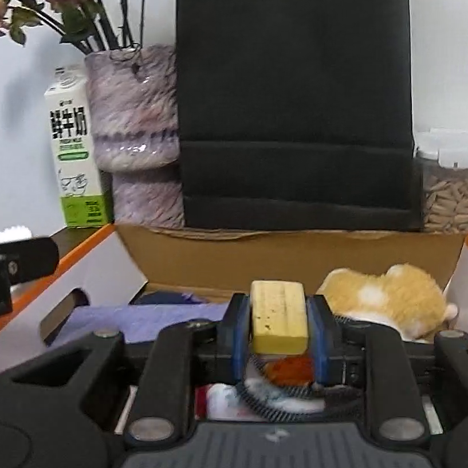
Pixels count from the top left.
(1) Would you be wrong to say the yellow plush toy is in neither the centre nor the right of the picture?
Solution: yes
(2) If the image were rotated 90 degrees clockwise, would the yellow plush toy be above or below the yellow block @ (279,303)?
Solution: below
